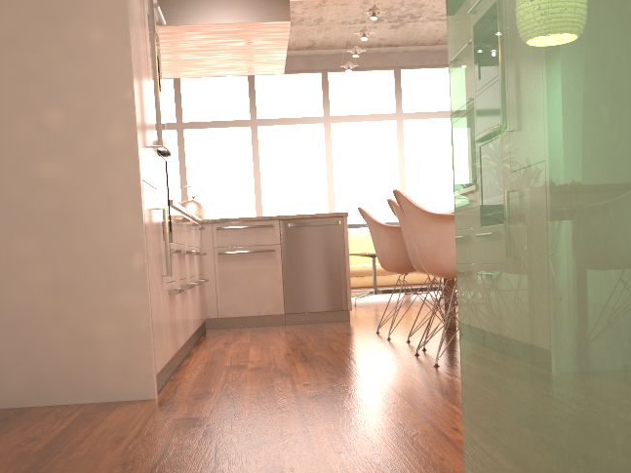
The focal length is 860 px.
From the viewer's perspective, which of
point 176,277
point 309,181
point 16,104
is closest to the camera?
point 16,104

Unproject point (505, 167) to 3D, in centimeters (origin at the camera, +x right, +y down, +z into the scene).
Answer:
(29, -10, 133)

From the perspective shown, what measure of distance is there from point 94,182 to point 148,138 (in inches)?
18.4

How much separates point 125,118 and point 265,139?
871 centimetres

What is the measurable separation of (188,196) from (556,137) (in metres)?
11.2

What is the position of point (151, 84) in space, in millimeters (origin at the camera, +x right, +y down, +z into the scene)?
(-774, -712, 4179)

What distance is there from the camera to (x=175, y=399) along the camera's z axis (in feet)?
11.4

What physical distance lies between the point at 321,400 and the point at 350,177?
9.13 m

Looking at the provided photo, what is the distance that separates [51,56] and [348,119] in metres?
8.94

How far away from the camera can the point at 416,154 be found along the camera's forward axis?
1233 cm

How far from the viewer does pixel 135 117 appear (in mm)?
3531

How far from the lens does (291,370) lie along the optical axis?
4197 mm

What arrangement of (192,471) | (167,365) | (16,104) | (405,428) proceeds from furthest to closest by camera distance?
1. (167,365)
2. (16,104)
3. (405,428)
4. (192,471)

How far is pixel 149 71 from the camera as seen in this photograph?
413cm

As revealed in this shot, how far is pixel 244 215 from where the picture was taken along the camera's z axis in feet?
39.9

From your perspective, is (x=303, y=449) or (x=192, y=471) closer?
(x=192, y=471)

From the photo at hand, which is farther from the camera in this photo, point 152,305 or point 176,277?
point 176,277

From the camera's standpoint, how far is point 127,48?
11.6 ft

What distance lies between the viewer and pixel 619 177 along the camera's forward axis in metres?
0.91

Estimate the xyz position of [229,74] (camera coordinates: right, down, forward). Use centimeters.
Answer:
(-95, -179, 986)

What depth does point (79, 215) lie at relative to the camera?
3.51m

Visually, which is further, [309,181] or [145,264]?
[309,181]

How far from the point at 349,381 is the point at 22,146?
165cm
